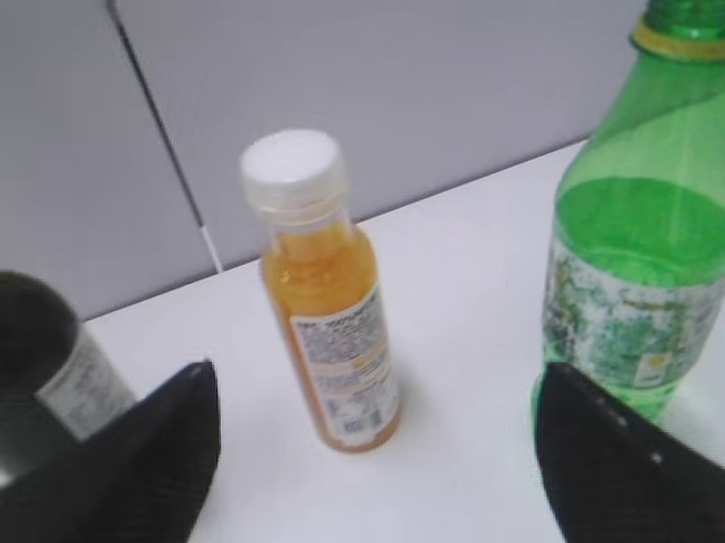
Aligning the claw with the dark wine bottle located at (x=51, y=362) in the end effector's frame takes 4.7 in to the left and 1.4 in down.
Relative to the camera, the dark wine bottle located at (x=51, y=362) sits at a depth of 8.1 in.
